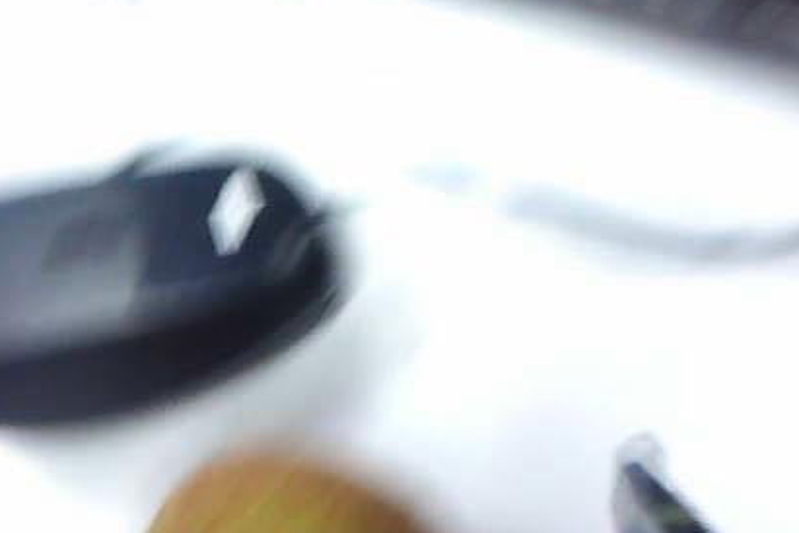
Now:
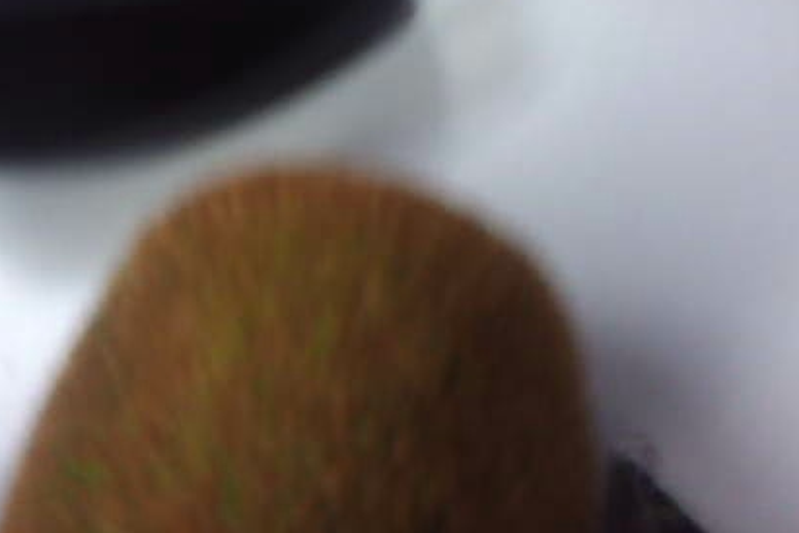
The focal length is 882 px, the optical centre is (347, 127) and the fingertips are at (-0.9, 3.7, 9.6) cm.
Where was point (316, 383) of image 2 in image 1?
out of view
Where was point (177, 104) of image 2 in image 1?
[178, 383]
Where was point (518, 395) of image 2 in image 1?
out of view
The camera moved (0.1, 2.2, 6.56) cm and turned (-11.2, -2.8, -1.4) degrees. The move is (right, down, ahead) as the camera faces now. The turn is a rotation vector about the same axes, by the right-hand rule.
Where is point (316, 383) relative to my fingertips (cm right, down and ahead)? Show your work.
Match in image 1: out of view, so can't triangulate
Estimated depth: about 7.0 cm
Right of the camera = (x - centre x) * depth / focal length = (316 - 347) * 7.0 / 882 = -0.2 cm
Down from the camera = (y - centre y) * depth / focal length = (383 - 127) * 7.0 / 882 = 2.0 cm
Offset = (right, down, depth) - fingertips = (-0.2, 2.0, 7.0) - (-0.9, 3.7, 9.6) = (0.7, -1.7, -2.6) cm
Would closing now pinch that exact spot? no
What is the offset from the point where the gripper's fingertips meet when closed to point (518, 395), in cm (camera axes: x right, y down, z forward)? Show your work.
Match in image 1: out of view, so can't triangulate
Estimated depth: about 7.8 cm
Right of the camera = (x - centre x) * depth / focal length = (518 - 347) * 7.8 / 882 = 1.5 cm
Down from the camera = (y - centre y) * depth / focal length = (395 - 127) * 7.8 / 882 = 2.4 cm
Offset = (right, down, depth) - fingertips = (1.5, 2.4, 7.8) - (-0.9, 3.7, 9.6) = (2.4, -1.3, -1.8) cm
Would closing now pinch that exact spot? no
